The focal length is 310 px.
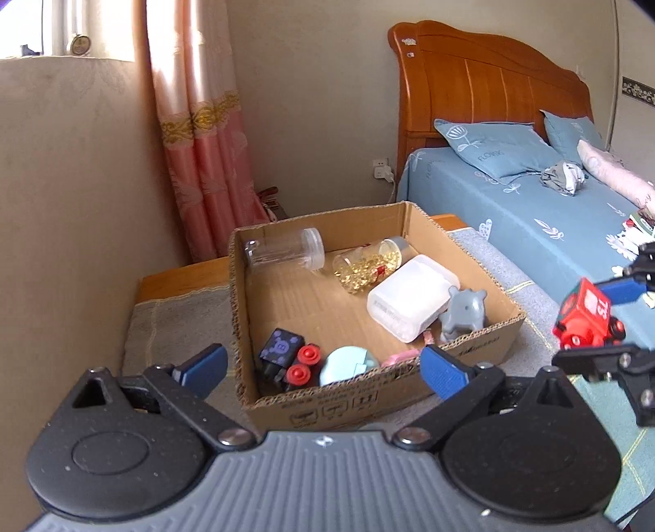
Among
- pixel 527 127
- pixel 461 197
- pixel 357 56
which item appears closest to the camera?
pixel 461 197

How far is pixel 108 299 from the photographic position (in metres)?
0.31

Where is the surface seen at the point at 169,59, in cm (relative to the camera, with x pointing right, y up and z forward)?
(-30.5, 42.4, 43.2)

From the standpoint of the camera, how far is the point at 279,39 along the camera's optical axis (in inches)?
38.87

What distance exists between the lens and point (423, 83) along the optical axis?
1.10m

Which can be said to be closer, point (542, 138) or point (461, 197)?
point (461, 197)

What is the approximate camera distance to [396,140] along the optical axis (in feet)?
4.63

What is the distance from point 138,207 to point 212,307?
27.0cm

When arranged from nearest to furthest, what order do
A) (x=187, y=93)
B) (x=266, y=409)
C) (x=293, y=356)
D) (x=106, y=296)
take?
(x=266, y=409) < (x=293, y=356) < (x=106, y=296) < (x=187, y=93)

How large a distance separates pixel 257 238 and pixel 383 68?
1.25 meters

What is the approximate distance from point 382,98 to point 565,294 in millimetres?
1157

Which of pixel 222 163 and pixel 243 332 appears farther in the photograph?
pixel 222 163

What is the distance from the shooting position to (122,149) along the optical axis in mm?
400

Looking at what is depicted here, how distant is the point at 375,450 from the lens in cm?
5.4

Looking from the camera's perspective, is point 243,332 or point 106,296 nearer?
point 243,332

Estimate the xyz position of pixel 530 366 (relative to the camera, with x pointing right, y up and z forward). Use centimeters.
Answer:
(23.2, -10.2, 27.5)

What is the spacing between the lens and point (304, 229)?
1.255 ft

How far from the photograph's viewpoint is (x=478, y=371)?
92mm

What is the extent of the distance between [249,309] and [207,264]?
0.502 feet

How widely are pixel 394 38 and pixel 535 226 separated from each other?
98.9 cm

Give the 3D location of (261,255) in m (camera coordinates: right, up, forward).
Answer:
(-0.076, 0.025, 0.370)

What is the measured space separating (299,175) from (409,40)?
84.4 centimetres

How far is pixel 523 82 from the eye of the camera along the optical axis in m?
1.19
